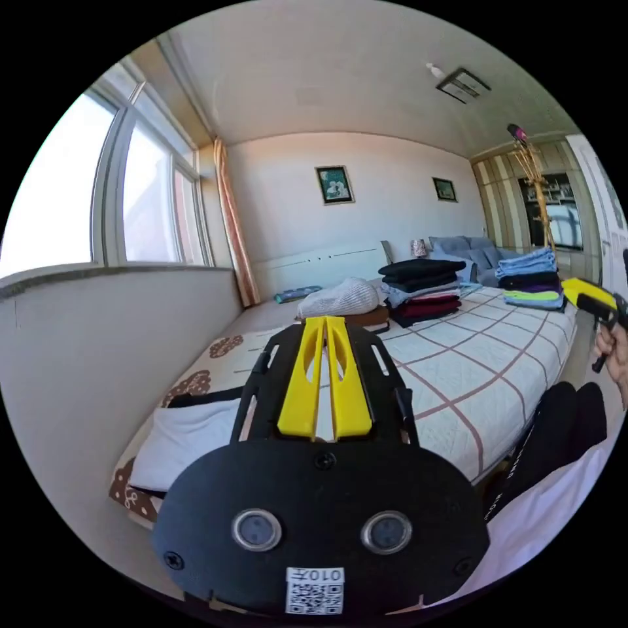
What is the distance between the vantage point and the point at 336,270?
2.58 meters

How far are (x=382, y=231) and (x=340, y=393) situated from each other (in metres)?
2.95

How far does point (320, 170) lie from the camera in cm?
217.7

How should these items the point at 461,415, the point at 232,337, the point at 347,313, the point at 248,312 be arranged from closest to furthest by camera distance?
the point at 461,415, the point at 347,313, the point at 232,337, the point at 248,312

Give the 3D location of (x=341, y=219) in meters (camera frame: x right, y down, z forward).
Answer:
(0.367, -1.446, 2.401)

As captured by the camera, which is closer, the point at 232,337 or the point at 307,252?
the point at 232,337

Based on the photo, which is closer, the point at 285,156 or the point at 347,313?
the point at 347,313

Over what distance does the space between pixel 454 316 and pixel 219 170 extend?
306.7 cm

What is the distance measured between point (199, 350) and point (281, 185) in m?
2.41

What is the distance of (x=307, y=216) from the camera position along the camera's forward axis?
2.35 metres

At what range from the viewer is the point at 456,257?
194.3cm

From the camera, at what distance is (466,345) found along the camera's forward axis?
0.53m

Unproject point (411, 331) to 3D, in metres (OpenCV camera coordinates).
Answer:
(0.438, 0.051, 0.776)

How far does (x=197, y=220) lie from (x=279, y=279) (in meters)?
1.41

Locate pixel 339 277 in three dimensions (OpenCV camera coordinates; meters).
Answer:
(0.348, -0.618, 2.581)

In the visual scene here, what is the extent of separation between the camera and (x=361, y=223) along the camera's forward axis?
2.44 m

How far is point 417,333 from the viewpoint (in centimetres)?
73.5

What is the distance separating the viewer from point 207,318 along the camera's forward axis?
4.309 ft

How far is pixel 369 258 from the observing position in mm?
2572

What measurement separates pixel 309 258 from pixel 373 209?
1.26m

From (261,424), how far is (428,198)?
3.71m

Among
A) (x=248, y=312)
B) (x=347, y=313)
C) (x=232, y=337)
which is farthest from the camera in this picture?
(x=248, y=312)

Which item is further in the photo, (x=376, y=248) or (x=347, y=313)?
(x=376, y=248)
